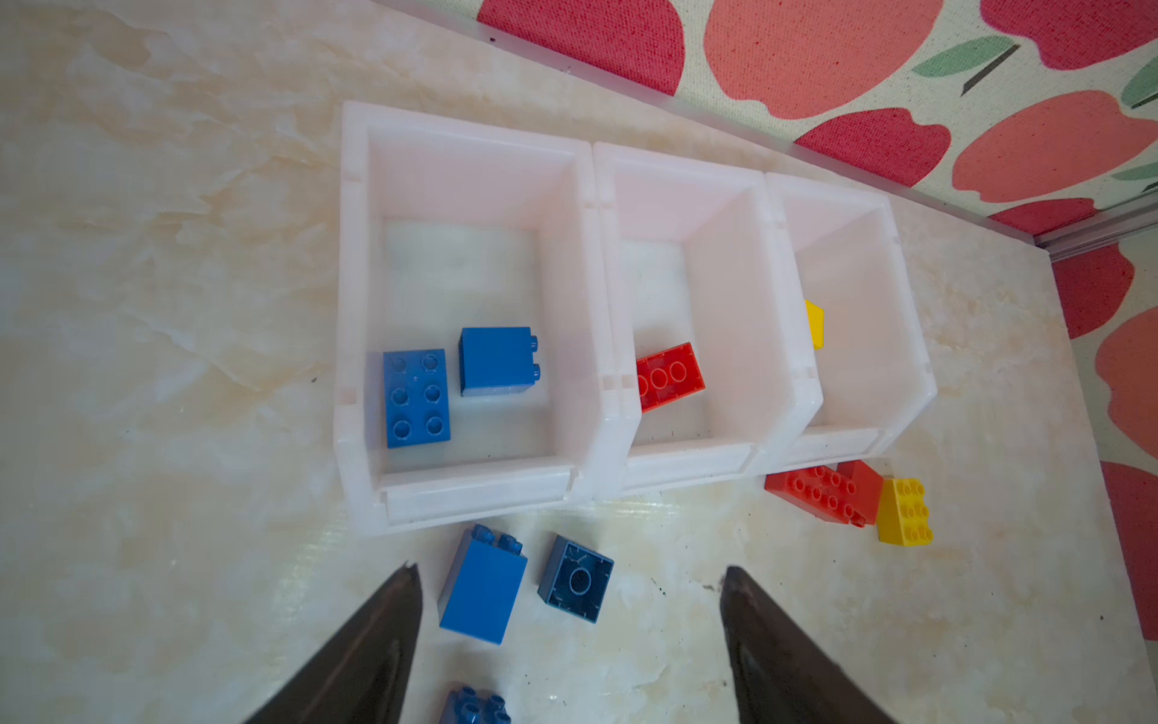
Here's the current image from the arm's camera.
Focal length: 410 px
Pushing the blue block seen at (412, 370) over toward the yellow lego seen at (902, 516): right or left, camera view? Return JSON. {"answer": "right"}
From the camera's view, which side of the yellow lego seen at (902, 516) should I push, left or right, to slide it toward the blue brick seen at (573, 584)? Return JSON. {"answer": "right"}
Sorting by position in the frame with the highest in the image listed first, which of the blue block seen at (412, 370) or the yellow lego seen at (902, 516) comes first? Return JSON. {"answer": "the blue block"}
